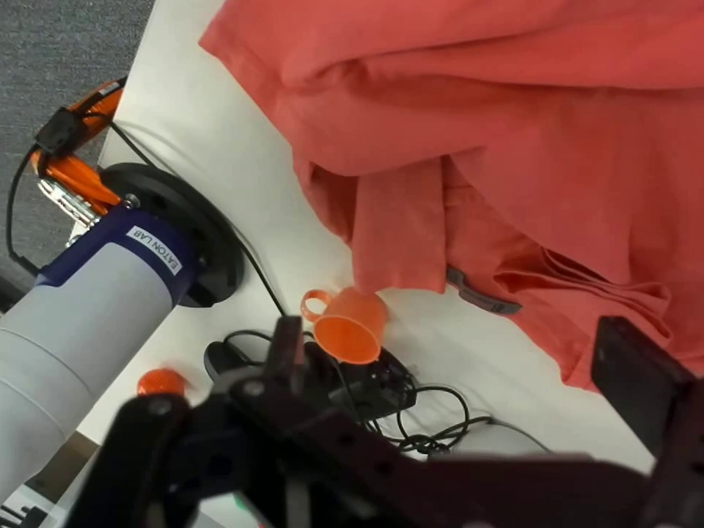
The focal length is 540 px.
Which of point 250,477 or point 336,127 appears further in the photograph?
point 336,127

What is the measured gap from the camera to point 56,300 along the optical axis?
38.2cm

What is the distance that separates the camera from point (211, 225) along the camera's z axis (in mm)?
440

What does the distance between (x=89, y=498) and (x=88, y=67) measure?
1.575 m

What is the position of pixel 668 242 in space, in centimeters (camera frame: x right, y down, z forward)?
(17.8, -1.2, 30.7)

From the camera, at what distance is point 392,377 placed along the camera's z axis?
1.527 ft

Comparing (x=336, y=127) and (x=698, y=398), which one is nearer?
(x=698, y=398)

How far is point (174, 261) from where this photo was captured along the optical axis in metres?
0.444

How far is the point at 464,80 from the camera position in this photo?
0.283 metres

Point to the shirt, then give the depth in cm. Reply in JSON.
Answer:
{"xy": [567, 139], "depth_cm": 29.2}

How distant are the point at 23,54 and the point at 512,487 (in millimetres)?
1759

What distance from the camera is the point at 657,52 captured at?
0.247 m

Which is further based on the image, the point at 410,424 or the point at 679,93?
the point at 410,424

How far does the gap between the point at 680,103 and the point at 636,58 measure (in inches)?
1.27

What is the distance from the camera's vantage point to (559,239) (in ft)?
0.998

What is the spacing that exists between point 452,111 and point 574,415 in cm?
29.7

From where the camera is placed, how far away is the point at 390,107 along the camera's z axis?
0.290 metres

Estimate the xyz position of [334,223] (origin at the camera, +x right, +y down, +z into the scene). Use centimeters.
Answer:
(-1.2, -2.8, 37.1)
